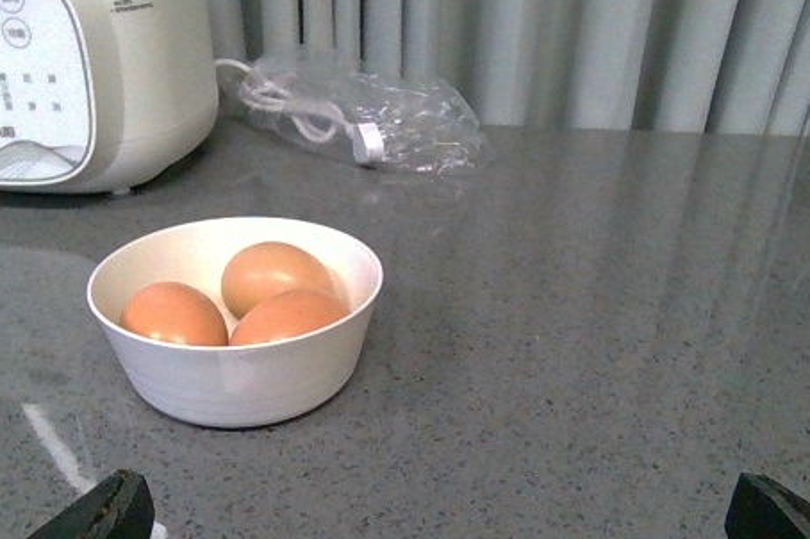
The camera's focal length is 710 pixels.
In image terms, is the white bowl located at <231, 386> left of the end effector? Yes.
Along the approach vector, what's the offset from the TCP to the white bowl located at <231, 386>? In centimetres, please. 13.7 centimetres.
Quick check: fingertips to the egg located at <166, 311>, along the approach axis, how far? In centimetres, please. 16.8 centimetres.
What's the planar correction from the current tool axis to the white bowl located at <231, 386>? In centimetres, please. Left: 5.8 centimetres / down: 7.5 centimetres.
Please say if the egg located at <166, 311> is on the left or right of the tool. Left.
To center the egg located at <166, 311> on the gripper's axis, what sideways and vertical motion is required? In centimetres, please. Left: 8.7 centimetres / down: 6.2 centimetres.
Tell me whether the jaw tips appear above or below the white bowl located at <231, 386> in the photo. Below.
